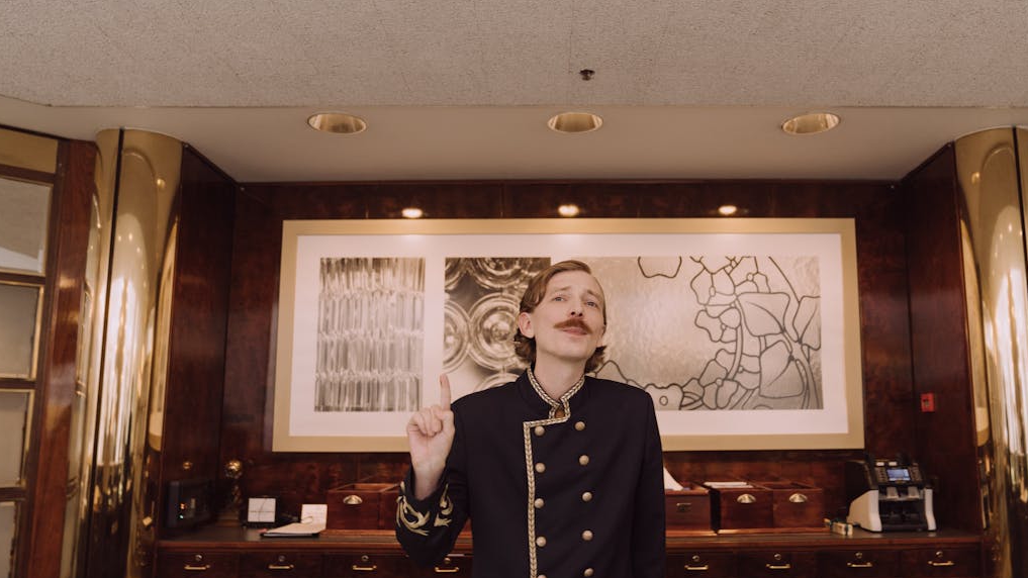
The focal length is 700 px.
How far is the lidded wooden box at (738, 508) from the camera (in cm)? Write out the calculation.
Opposite edges: (712, 505), (773, 505)
True size ≈ 31.0 cm
Size in pixels = 773 - 712 = 61 px
Distance from the camera = focal length · true size / size in pixels = 700 · 31.0 / 61 = 355.7 cm
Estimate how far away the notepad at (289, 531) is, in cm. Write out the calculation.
Opposite edges: (265, 530), (324, 529)
True size ≈ 29.6 cm
Size in pixels = √((324 - 265)² + (530 - 529)²) = 59 px
Distance from the camera = focal length · true size / size in pixels = 700 · 29.6 / 59 = 351.2 cm
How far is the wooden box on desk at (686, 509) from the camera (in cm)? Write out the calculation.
Opposite edges: (665, 509), (711, 509)
True size ≈ 23.2 cm
Size in pixels = 711 - 665 = 46 px
Distance from the camera = focal length · true size / size in pixels = 700 · 23.2 / 46 = 353.0 cm
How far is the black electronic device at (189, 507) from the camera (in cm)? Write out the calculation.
Opposite edges: (189, 479), (189, 527)
True size ≈ 23.9 cm
Size in pixels = 527 - 479 = 48 px
Distance from the camera = focal length · true size / size in pixels = 700 · 23.9 / 48 = 348.5 cm
